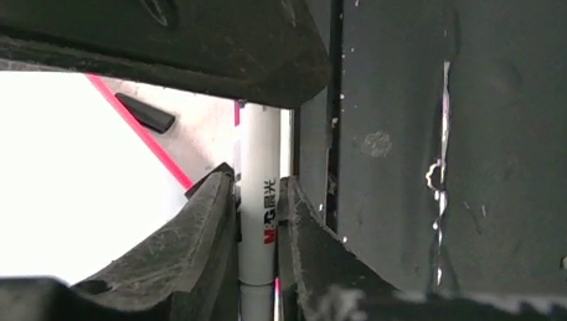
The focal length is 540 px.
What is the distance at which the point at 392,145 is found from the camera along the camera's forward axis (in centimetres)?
32.2

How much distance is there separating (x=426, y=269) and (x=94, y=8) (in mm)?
281

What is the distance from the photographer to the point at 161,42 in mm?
85

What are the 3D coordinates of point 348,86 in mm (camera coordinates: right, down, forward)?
(39, -46, 325)

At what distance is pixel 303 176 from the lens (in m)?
0.332

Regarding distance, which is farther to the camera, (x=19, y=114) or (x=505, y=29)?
(x=19, y=114)

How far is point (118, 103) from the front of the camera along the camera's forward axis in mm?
318

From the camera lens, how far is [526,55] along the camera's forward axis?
1.013 feet

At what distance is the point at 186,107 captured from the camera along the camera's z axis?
1.110 feet

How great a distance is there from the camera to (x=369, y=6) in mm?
322

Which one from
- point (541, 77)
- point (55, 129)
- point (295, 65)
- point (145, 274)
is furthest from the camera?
point (55, 129)

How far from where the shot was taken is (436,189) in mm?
319

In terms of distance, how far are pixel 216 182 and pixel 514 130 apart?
233mm

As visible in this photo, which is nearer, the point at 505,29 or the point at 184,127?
the point at 505,29

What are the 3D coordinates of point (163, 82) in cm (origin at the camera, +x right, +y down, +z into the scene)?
(-2.0, -1.3, 8.9)

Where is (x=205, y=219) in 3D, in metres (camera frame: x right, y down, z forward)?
(-0.015, 0.011, 0.106)

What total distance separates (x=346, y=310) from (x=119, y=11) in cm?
6.3

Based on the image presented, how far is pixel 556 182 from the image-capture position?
30.8 centimetres

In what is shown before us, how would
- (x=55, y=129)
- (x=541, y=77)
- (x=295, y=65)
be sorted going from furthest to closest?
(x=55, y=129) → (x=541, y=77) → (x=295, y=65)

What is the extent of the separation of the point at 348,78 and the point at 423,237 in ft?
0.342

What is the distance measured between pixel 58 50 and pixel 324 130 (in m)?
0.259

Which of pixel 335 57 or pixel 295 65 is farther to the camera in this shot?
pixel 335 57

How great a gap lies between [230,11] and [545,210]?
0.276 metres
